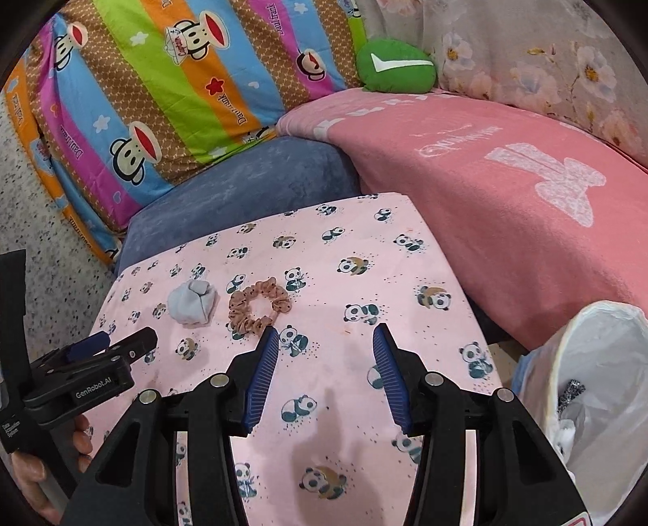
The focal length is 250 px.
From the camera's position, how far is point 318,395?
0.195m

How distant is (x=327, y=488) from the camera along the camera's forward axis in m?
0.138

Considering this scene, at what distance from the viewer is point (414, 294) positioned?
24.1cm

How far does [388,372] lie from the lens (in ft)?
0.303

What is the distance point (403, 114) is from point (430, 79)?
504 mm

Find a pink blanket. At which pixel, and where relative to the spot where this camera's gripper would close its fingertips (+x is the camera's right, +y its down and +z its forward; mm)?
(506,202), offset (237, -128, 129)

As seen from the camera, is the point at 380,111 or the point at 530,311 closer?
the point at 530,311

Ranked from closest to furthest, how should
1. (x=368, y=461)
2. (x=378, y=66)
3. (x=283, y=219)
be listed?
(x=368, y=461), (x=283, y=219), (x=378, y=66)

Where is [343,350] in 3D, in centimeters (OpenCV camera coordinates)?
(1.6, 7.0, 22.0)

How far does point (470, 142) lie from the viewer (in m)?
0.366

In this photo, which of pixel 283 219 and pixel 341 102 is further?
pixel 341 102

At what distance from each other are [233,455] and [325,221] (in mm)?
317

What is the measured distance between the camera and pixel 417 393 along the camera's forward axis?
0.242 ft

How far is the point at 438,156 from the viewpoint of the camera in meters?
0.352

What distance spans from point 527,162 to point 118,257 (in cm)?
122.4

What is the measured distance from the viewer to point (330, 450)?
16.0cm

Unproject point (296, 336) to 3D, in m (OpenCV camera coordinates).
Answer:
(-0.029, 0.063, 0.241)

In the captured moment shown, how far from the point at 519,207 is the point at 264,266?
34.7 centimetres

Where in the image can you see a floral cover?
(547, 61)

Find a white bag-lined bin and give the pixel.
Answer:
(600, 364)
